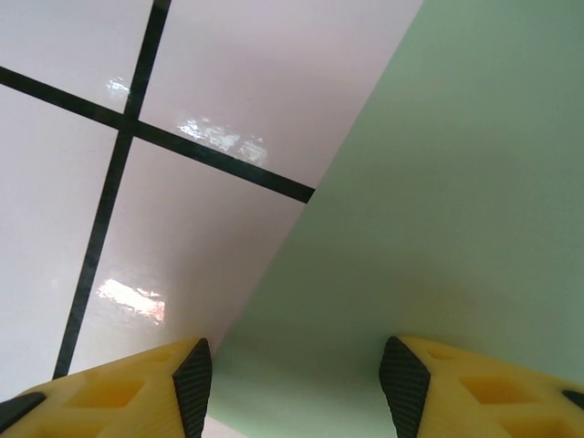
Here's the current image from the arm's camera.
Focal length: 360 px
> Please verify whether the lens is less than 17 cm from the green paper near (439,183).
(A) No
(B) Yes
B
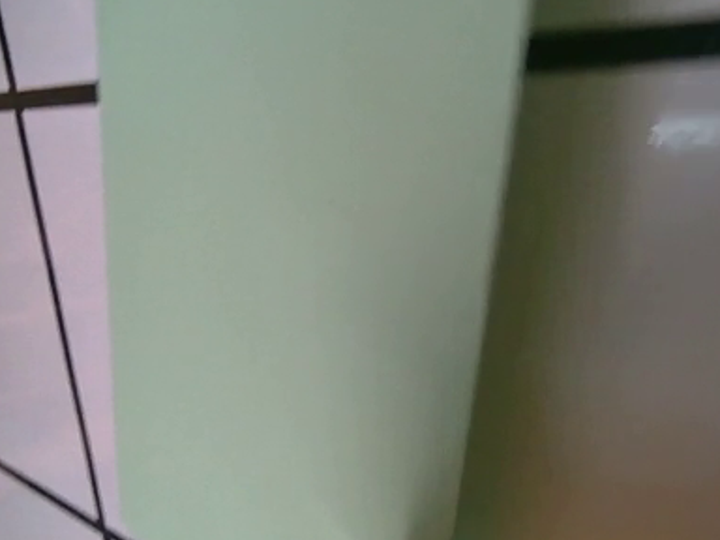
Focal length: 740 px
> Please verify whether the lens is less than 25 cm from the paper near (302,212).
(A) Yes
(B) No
A
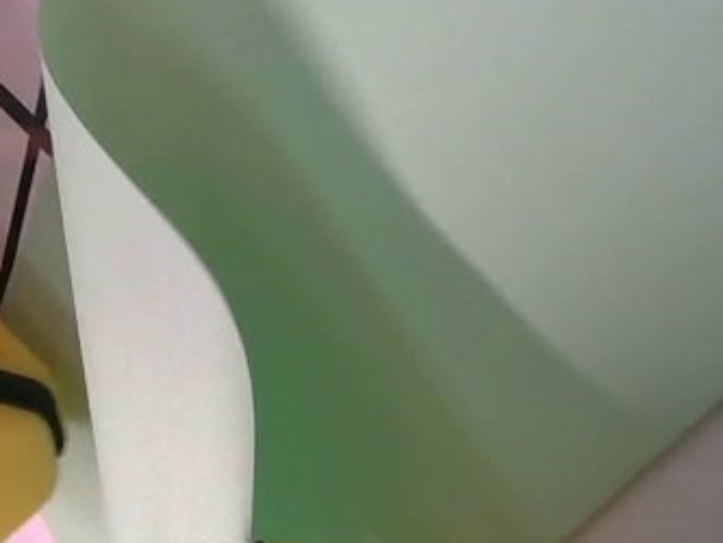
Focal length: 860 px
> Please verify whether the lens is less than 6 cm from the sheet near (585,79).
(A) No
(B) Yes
A
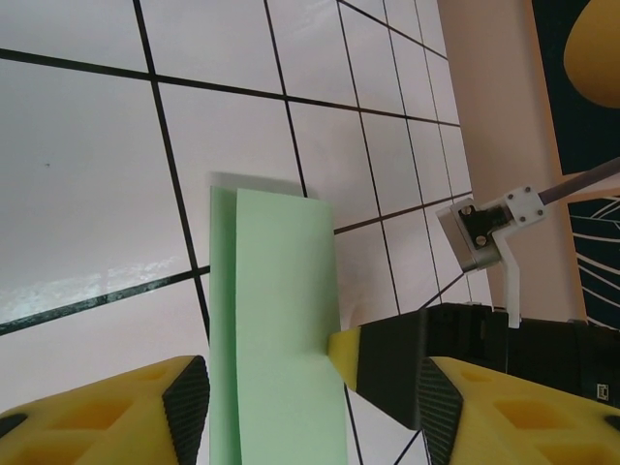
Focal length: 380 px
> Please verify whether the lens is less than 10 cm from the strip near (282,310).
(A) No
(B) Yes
A
